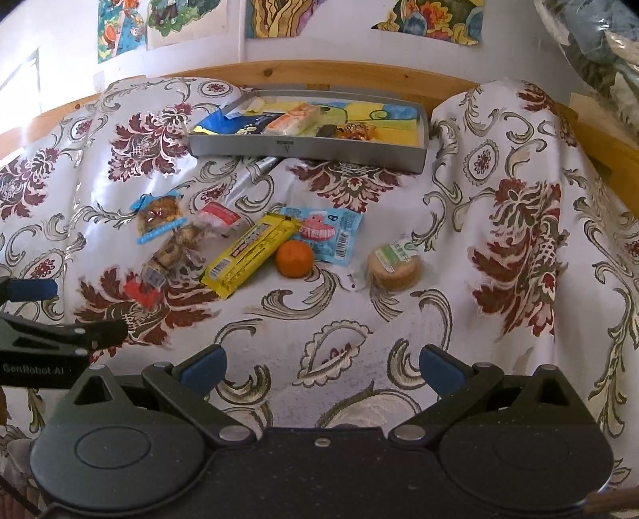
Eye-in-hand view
deeper of the spot at [466, 390] and the spot at [565, 168] = spot at [565, 168]
estimated depth of the spot at [126, 309] (cm) = 24.6
the spot at [216, 225] vs the spot at [142, 412] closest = spot at [142, 412]
depth of the spot at [91, 300] (cm) = 22.9
